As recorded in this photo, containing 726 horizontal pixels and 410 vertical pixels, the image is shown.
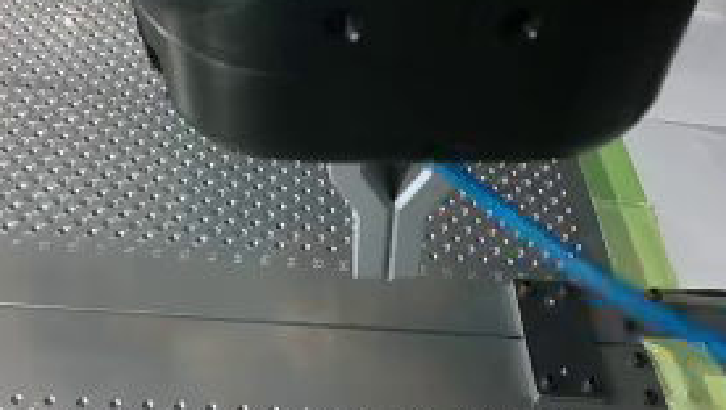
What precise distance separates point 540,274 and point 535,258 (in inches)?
0.64

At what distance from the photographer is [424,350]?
0.56m

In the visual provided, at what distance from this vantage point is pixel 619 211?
0.69m

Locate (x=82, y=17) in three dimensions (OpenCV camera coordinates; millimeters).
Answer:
(-269, -180, 761)

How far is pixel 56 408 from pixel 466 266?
31.1cm

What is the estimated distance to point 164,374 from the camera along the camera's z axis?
0.52 m

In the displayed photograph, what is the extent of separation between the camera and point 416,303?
58.8 centimetres

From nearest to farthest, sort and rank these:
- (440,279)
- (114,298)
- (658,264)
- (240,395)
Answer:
(240,395) < (114,298) < (440,279) < (658,264)

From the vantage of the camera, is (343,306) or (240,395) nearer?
(240,395)

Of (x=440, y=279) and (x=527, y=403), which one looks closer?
(x=527, y=403)

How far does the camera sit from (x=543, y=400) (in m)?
0.55

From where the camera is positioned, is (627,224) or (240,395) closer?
(240,395)

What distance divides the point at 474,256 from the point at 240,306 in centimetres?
18.9

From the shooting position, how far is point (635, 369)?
0.58 m

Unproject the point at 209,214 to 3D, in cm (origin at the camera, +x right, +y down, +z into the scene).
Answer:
(-11.9, 0.7, 61.5)

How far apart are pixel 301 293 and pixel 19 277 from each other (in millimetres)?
197

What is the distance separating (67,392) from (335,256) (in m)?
0.21

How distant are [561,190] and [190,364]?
352mm

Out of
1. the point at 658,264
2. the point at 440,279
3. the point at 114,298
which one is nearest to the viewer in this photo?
the point at 114,298

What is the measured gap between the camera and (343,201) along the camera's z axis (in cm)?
64.8

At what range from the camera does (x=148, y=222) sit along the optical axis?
60.0cm

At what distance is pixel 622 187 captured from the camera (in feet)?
2.32

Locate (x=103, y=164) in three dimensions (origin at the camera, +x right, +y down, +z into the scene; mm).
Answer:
(-208, -33, 634)
